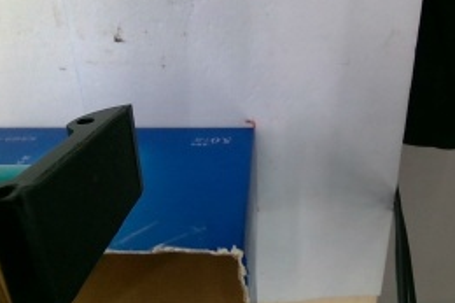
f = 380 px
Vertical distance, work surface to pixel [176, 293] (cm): 15.3
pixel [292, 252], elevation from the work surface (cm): 0.0
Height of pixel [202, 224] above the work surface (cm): 14.0
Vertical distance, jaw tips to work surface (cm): 22.4
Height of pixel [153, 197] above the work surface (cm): 11.3
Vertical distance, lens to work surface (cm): 32.6
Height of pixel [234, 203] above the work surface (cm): 12.1
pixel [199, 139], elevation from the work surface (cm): 2.8
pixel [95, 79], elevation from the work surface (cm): 0.0
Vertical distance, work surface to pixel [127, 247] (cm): 15.9
